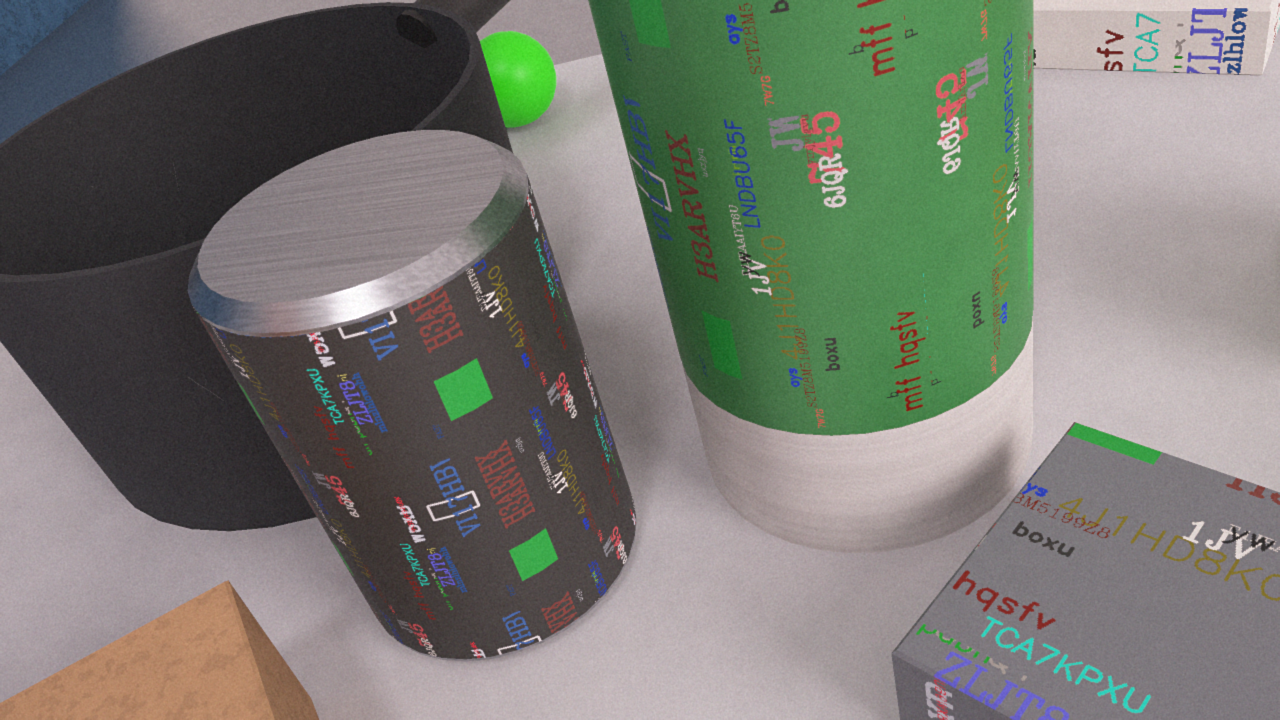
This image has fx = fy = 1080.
| width of the can located at (x=425, y=386) in scene | 70 millimeters |
| the ball located at (x=519, y=76) distance from lens | 475 millimeters |
| length (the can located at (x=425, y=386)) | 125 millimeters |
| the can located at (x=425, y=386) z-depth | 210 millimeters |
